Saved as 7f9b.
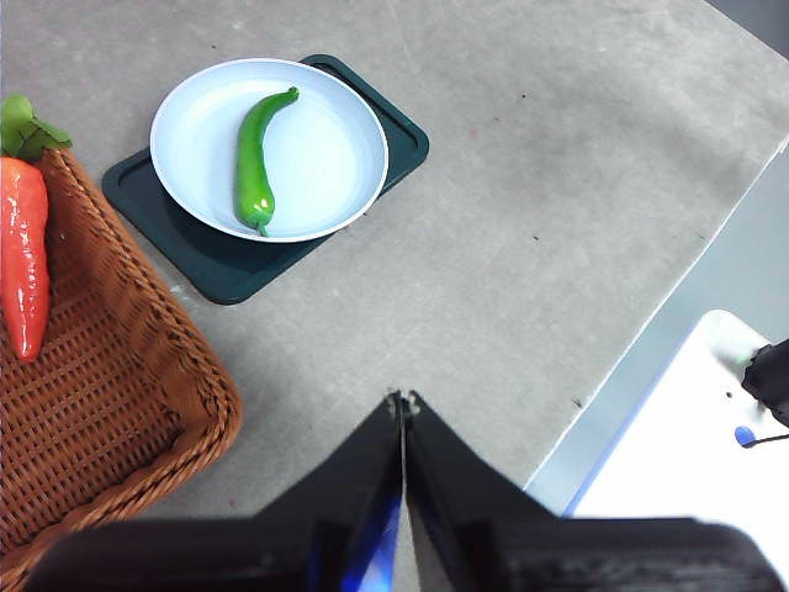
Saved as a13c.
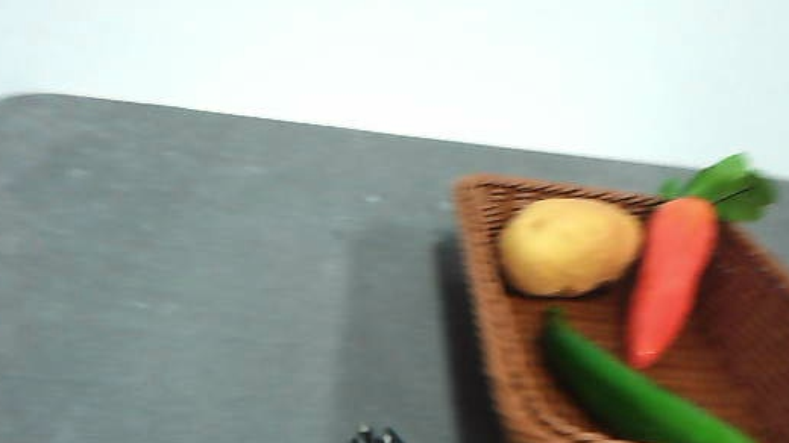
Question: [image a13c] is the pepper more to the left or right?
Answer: Right

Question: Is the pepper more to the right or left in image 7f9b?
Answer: Left

